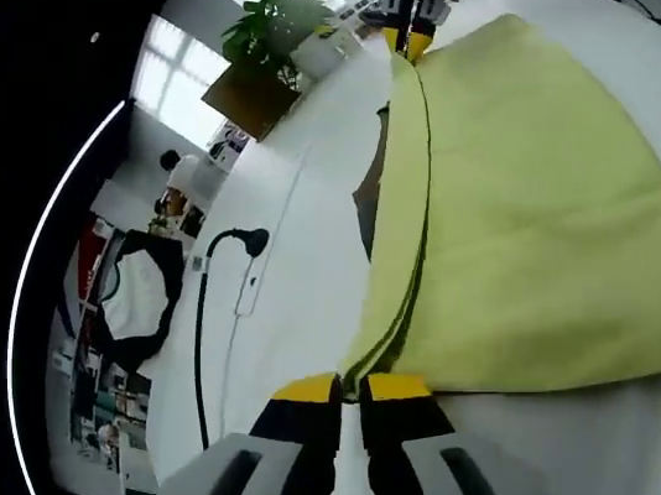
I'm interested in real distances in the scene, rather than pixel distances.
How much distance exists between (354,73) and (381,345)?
0.52m

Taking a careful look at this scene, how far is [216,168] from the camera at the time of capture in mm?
2326

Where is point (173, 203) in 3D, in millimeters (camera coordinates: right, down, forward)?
(-1652, -468, 2355)

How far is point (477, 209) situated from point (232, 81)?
80.8 centimetres

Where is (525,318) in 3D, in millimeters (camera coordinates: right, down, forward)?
(74, 27, 76)

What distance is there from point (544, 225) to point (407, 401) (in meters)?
0.09

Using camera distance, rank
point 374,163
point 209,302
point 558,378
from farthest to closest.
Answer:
point 209,302, point 374,163, point 558,378

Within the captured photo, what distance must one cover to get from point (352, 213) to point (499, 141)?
12.6cm

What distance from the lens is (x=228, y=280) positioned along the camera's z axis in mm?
358

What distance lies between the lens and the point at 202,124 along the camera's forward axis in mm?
3096

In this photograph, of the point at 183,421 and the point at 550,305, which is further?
the point at 183,421

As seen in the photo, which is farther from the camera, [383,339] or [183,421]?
[183,421]

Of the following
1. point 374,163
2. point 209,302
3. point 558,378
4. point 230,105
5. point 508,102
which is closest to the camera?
point 558,378

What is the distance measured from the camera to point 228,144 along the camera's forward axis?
2923 millimetres

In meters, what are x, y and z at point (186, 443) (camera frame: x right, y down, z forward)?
(-0.222, 0.282, 0.256)

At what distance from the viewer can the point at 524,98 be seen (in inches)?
4.46

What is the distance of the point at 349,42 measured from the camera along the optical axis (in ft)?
1.95

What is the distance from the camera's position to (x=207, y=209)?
2330 millimetres

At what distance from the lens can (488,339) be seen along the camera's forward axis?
84mm

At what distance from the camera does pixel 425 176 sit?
6.00 inches

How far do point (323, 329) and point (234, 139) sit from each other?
3.43 meters

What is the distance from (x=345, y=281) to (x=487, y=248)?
9.9 cm
